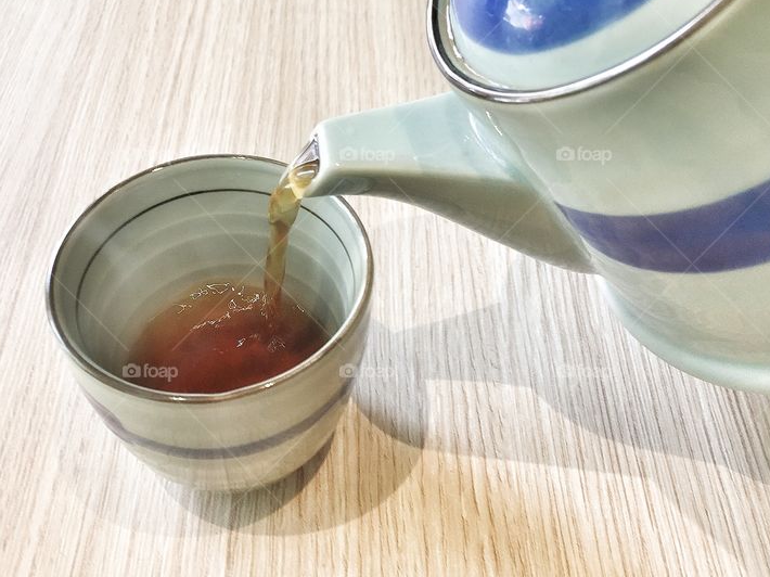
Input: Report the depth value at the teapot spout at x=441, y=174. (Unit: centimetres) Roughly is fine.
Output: 34 cm.
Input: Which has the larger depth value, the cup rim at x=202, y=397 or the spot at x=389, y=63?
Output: The spot at x=389, y=63.
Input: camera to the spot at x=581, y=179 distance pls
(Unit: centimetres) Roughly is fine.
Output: 31 cm.
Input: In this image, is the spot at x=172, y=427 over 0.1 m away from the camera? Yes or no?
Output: Yes.
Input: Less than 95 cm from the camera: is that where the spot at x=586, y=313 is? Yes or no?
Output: Yes.
